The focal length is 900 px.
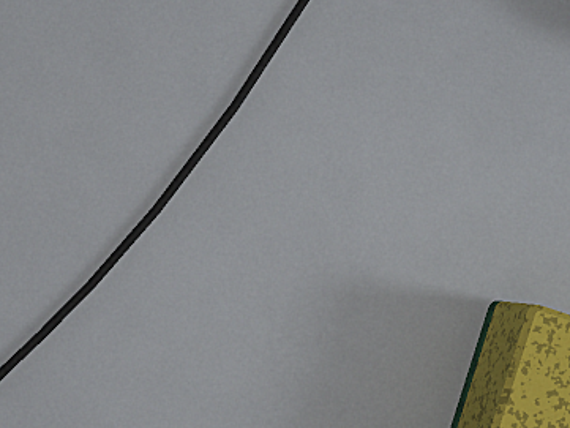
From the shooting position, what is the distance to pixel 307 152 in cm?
33.8

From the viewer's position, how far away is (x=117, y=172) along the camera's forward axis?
0.330m

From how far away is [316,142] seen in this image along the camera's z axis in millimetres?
339

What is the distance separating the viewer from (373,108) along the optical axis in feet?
1.123

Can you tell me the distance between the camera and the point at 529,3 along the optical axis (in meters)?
0.352

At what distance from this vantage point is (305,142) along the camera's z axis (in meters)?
0.339

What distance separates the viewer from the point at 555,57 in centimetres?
35.2

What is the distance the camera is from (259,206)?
0.335 metres

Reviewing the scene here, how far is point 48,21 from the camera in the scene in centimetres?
33.0
